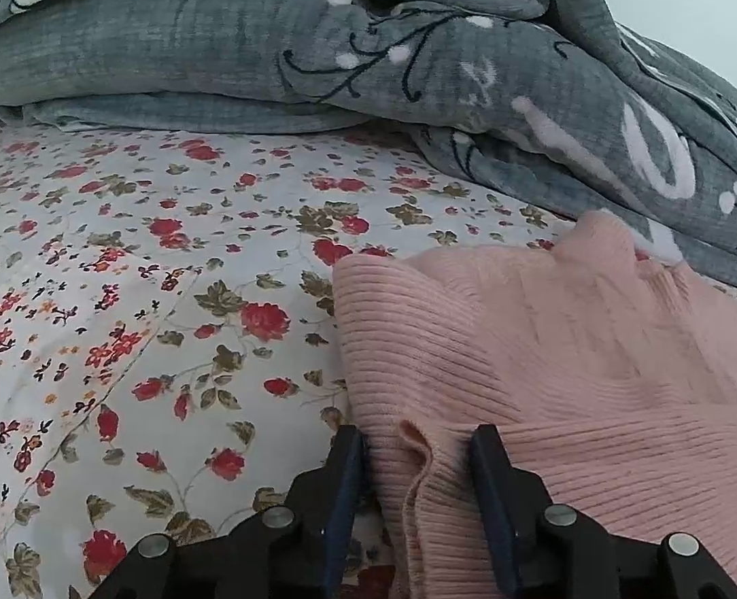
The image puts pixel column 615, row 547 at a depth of 0.057 metres.
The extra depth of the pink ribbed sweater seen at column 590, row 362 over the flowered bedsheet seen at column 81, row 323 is 0.031 metres.
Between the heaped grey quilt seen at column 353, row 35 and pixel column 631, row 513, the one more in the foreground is pixel column 631, row 513.
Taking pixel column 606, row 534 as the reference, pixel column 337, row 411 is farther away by 0.075 metres.
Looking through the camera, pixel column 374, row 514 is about 0.109 metres away.
